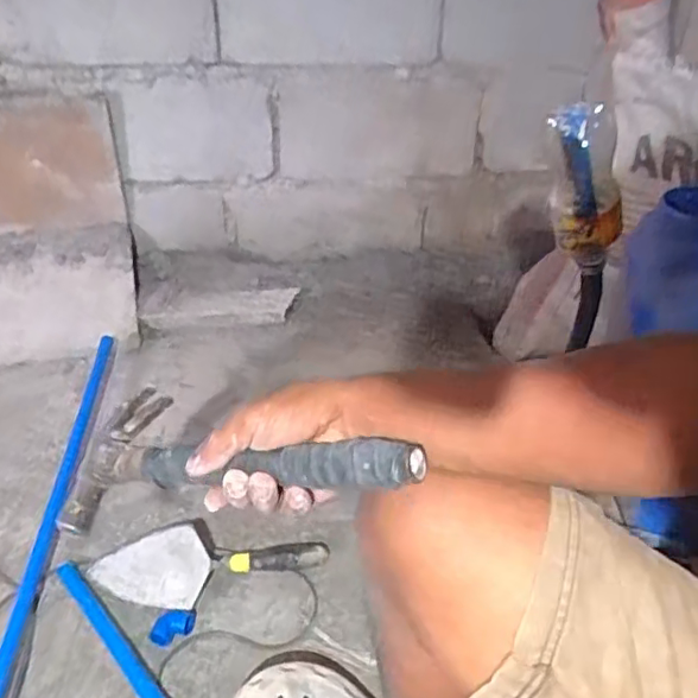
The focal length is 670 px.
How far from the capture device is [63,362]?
1221 mm

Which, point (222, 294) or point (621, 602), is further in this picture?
point (222, 294)

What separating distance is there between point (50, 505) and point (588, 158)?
2.766ft

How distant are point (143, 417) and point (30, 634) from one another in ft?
1.37

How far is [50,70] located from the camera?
1.20 meters

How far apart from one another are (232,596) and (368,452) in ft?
1.85

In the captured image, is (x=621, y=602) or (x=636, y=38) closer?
(x=621, y=602)

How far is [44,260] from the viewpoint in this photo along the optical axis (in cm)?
129.9

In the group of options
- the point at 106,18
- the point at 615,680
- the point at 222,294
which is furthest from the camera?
the point at 222,294

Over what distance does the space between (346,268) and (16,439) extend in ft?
2.33

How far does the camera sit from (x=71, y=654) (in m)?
0.79

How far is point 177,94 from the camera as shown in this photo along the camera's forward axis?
4.121 ft

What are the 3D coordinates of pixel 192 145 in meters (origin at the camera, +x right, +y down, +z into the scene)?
(-0.304, -0.397, 1.310)

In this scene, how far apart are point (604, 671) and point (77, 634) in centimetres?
65.6

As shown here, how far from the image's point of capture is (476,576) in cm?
41.0

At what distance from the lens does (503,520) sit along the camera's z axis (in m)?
0.41

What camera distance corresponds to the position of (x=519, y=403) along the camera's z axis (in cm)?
40.0

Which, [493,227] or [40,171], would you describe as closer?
[40,171]

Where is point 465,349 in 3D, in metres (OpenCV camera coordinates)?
(0.225, 0.001, 1.296)

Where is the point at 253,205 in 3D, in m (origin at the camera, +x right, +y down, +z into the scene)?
(-0.199, -0.297, 1.396)

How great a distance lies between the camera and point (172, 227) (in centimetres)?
139.7

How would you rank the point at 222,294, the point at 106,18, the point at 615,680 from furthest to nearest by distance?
the point at 222,294 > the point at 106,18 > the point at 615,680

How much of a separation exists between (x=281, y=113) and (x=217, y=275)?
1.162ft
